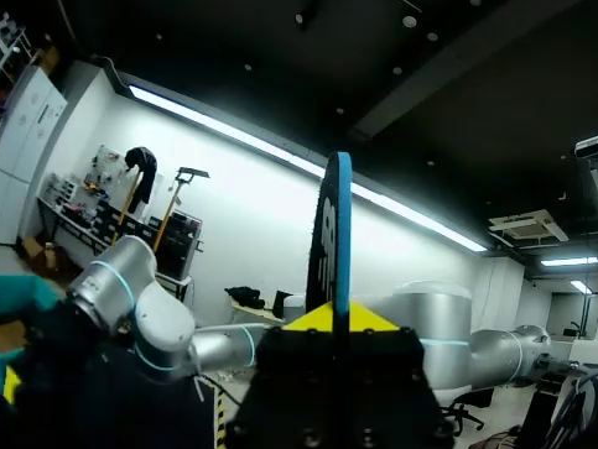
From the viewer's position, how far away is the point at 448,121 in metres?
2.435

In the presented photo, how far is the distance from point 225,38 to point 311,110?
1482 millimetres

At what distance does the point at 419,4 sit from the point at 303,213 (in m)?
2.701

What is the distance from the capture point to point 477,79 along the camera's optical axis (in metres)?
1.723

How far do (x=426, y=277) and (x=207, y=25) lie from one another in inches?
183.44

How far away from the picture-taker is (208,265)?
9.830ft

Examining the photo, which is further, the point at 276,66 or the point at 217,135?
the point at 217,135

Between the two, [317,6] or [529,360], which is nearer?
[529,360]

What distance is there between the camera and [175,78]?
277.4 cm

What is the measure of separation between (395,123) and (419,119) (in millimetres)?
323

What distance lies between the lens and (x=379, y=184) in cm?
325.5

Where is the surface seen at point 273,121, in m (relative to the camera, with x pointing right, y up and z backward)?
(-0.350, 1.266, -3.068)

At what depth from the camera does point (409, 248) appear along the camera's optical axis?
3677 mm

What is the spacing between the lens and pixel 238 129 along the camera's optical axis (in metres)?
2.872

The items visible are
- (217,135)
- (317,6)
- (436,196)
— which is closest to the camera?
(317,6)

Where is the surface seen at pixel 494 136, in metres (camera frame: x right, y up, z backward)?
(2.215, 1.006, -2.251)

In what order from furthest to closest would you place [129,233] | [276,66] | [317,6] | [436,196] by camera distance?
[436,196] > [276,66] > [129,233] > [317,6]

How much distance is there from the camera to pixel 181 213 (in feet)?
9.157

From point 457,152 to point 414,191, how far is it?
855 mm

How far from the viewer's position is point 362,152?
330.2 cm

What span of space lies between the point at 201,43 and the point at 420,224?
4.042 metres

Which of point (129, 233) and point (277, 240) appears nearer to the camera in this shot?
point (129, 233)

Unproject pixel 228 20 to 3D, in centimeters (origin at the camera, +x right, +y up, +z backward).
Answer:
(-87.5, 218.2, -213.2)
